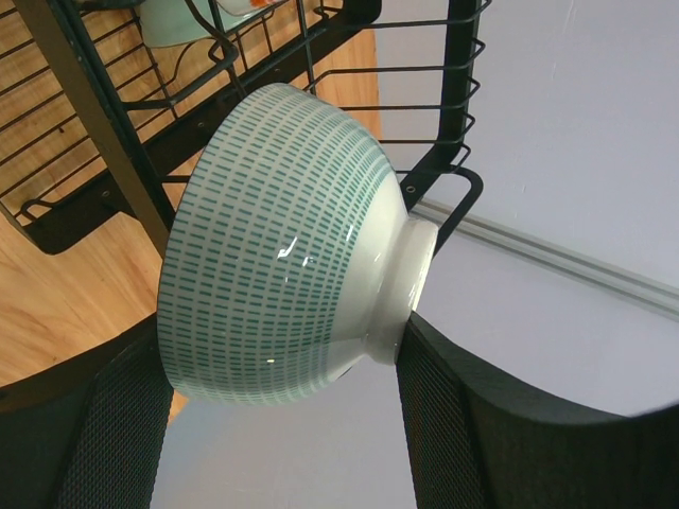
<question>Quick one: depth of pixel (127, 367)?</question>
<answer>roughly 9.8 cm</answer>
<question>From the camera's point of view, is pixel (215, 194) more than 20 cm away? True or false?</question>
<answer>false</answer>
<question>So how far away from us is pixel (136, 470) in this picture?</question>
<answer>roughly 10.3 cm</answer>
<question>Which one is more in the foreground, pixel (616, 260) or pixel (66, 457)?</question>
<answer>pixel (66, 457)</answer>
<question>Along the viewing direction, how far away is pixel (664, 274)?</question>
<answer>roughly 65.5 cm</answer>
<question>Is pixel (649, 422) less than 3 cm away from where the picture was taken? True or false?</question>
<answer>false</answer>
